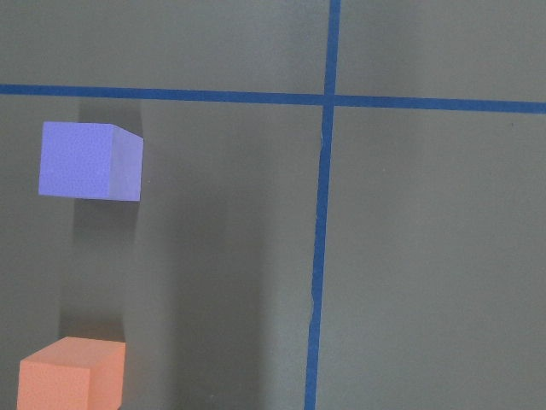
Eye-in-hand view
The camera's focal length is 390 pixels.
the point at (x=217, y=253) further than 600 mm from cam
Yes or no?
no
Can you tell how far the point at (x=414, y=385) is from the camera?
356 mm
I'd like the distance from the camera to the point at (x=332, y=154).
365 mm
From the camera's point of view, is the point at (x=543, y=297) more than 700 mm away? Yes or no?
no
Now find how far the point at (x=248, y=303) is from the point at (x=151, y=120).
198 mm
